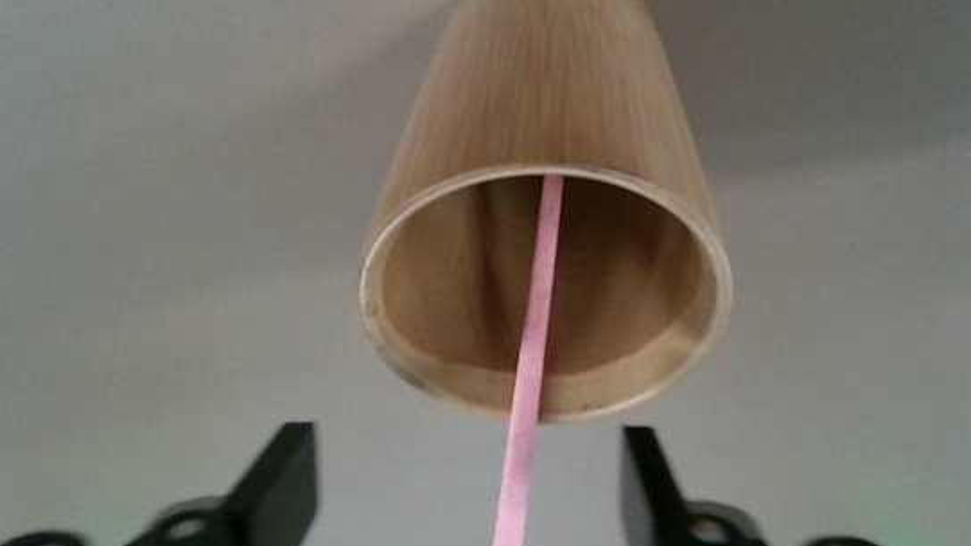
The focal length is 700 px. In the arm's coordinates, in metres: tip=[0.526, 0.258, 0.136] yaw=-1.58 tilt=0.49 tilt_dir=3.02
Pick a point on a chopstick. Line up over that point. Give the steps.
Chopstick: at (528, 397)
Where the gripper would land: (501, 221)
Offset right in the picture ~ 0.013 m
Offset up in the picture ~ 0.000 m
Picture right, in the arm's axes = (cos(yaw), sin(yaw)) = (cos(-1.58), sin(-1.58)) = (-0.009, -1.000)
Picture up, in the arm's axes = (-sin(yaw), cos(yaw)) = (1.000, -0.009)
Move = offset right * picture right + offset up * picture up = 0.013 * (-0.009, -1.000) + 0.000 * (1.000, -0.009) = (0.000, -0.013) m
Goal = tip + move = (0.526, 0.258) + (0.000, -0.013) = (0.526, 0.245) m
Distance to move = sqrt(0.000**2 + (-0.013)**2) = 0.013 m
Lined up already (within 0.02 m)? 0.013 < 0.02, so yes
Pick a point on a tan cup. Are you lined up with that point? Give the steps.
Tan cup: at (559, 74)
Where the gripper would land: (501, 221)
Offset right in the picture ~ 0.018 m
Offset up in the picture ~ 0.070 m
Picture right, in the arm's axes = (cos(yaw), sin(yaw)) = (cos(-1.58), sin(-1.58)) = (-0.009, -1.000)
Picture up, in the arm's axes = (-sin(yaw), cos(yaw)) = (1.000, -0.009)
Move = offset right * picture right + offset up * picture up = 0.018 * (-0.009, -1.000) + 0.070 * (1.000, -0.009) = (0.070, -0.019) m
Goal = tip + move = (0.526, 0.258) + (0.070, -0.019) = (0.596, 0.239) m
Distance to move = sqrt(0.070**2 + (-0.019)**2) = 0.073 m
Lined up (within 0.02 m)? 0.073 >= 0.02, so no
